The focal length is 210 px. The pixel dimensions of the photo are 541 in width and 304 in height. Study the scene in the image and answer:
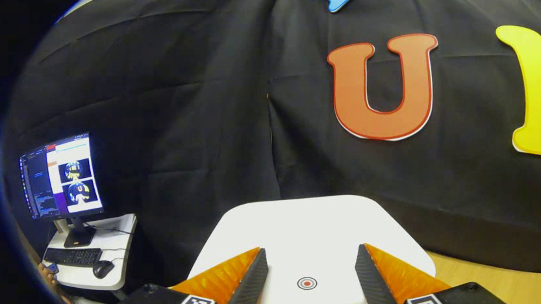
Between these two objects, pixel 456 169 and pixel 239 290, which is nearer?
pixel 239 290

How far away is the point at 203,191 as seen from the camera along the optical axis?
721 millimetres

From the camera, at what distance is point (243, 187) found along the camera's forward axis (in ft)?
2.447

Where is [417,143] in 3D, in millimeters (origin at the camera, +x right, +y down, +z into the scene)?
(307, -27, 358)

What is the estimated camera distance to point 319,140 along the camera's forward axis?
59.5cm

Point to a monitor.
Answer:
(60, 176)

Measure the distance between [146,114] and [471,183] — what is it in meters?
0.949

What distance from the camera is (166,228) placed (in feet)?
2.309

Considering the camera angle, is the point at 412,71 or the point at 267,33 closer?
the point at 412,71

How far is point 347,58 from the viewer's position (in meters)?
0.477

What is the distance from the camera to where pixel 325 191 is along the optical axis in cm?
61.6

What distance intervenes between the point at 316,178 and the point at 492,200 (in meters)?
0.508

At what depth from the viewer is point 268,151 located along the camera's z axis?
0.752 meters

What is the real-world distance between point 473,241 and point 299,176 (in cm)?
58.6

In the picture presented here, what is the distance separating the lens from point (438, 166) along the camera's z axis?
32.2 centimetres

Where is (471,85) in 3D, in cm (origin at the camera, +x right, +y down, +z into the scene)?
(36.1, -16.3, 23.4)

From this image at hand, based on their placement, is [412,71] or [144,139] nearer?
[412,71]

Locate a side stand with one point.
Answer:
(79,275)

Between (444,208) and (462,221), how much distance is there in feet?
0.190
